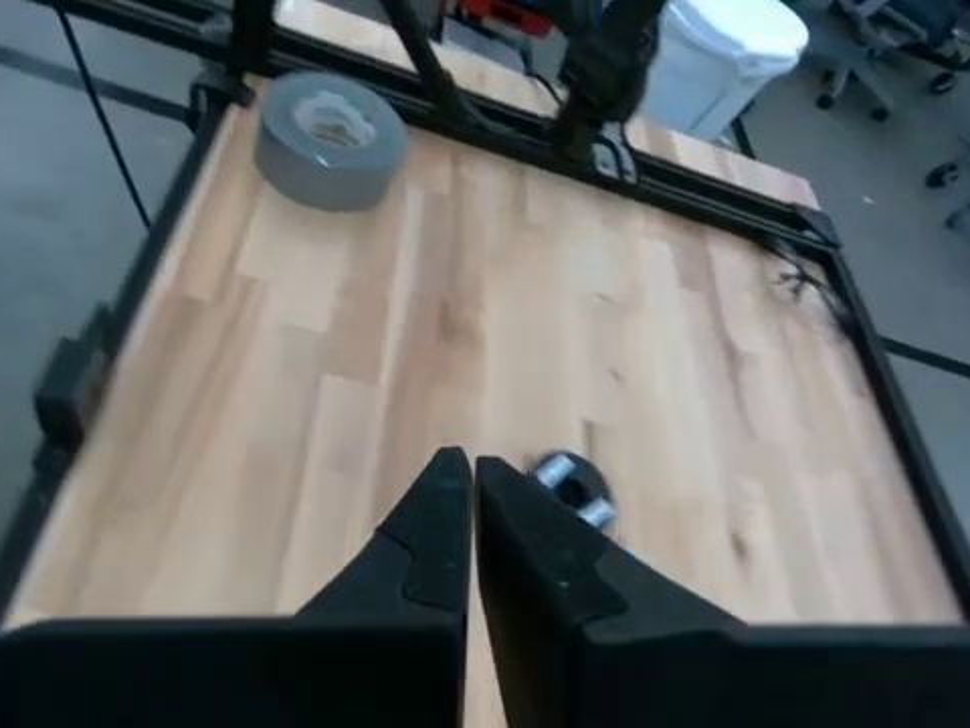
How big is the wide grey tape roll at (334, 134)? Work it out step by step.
Physical span ≈ 12.7 cm
Edge pixels: (262, 128), (402, 157)
Span in the image = √((402 - 262)² + (157 - 128)²) = 143 px
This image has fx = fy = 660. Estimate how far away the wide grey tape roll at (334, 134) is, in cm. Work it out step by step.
Depth = focal length × physical span / span in the image = 660 × 12.7 / 143 = 58.6 cm
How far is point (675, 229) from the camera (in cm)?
75.8
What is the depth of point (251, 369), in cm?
48.5
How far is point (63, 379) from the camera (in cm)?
37.9
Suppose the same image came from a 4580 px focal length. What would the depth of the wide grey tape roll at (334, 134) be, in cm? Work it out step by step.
Depth = focal length × physical span / span in the image = 4580 × 12.7 / 143 = 406.8 cm
